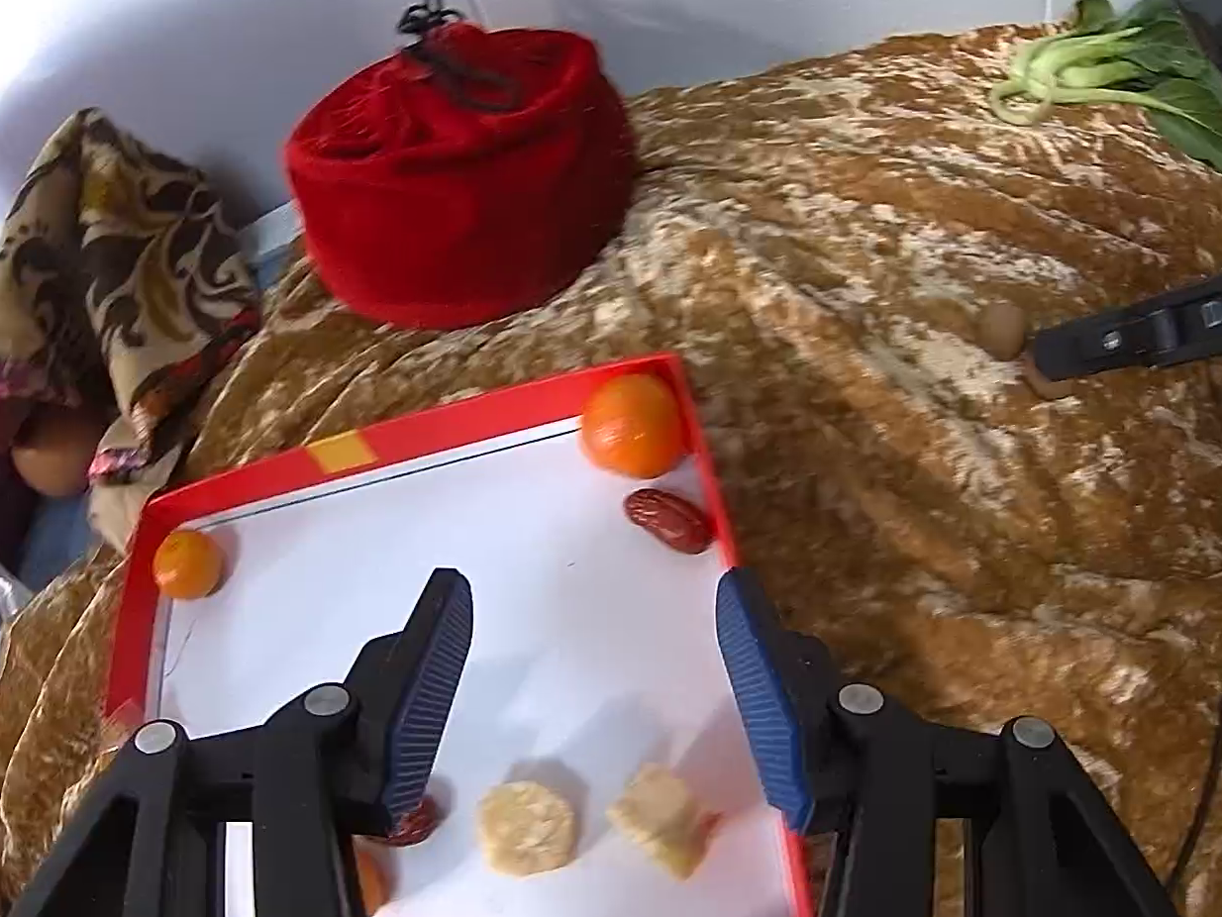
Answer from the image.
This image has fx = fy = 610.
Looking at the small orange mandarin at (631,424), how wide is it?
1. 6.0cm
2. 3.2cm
2
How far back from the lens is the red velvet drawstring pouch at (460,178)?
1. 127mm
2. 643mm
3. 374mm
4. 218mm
4
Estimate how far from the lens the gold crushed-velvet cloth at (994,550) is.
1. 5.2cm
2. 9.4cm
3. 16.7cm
3
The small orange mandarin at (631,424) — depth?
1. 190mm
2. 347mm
1
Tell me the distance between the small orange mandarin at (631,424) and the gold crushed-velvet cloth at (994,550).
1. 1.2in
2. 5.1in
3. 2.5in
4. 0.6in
2
